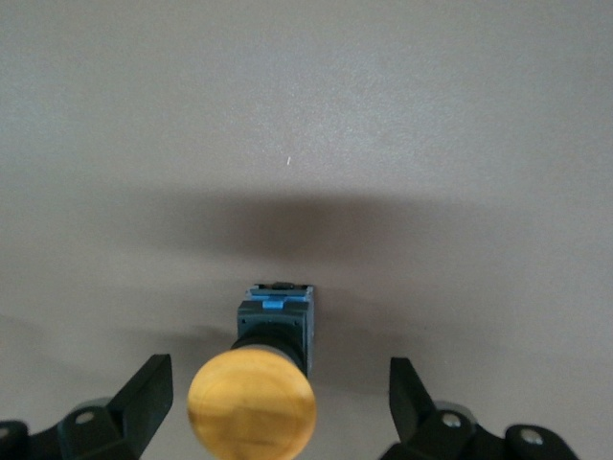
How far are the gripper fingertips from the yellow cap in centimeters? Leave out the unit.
5.9
